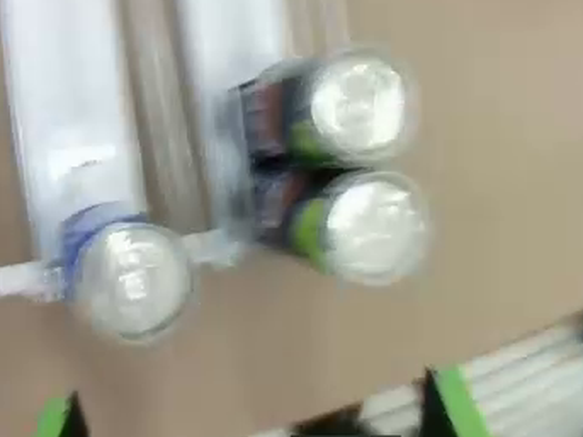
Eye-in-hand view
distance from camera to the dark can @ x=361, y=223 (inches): 11
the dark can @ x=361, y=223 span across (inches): 2
